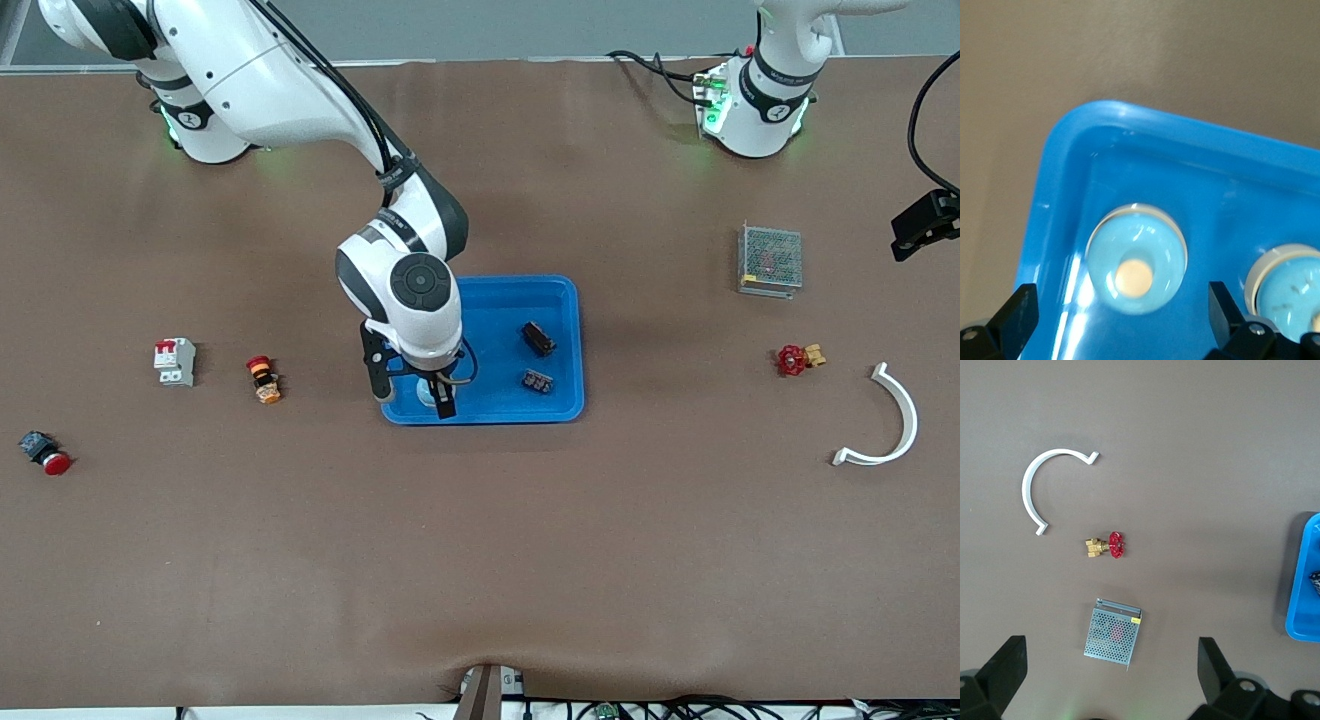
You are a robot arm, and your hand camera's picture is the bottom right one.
What's the depth to the tray near 1298,608 in cm? A rough figure will do.
61
I want to know how far point 980,576 is from the tray near 1298,608. Use cm. A rough figure will do.
68
I'm trying to tell which is farther from the camera, point 1238,660 or point 1071,418.
point 1238,660
Estimate how far from the lens point 1192,405 is. Use cm. A rough figure will do.
54
what is distance of point 1255,532 to the camera
Use cm. A rough figure will do.
59
